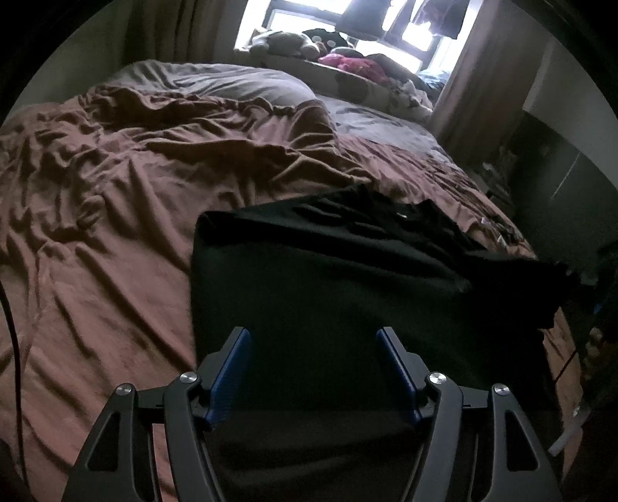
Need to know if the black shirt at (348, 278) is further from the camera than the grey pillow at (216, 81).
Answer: no
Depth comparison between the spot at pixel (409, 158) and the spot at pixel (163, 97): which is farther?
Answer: The spot at pixel (409, 158) is more distant.
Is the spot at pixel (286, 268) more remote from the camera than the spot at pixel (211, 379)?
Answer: yes
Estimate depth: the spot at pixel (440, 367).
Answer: Roughly 22.2 cm from the viewpoint.
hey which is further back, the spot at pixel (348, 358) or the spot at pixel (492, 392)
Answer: The spot at pixel (348, 358) sits farther back.
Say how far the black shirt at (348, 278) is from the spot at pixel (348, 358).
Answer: It's about 9.5 cm.
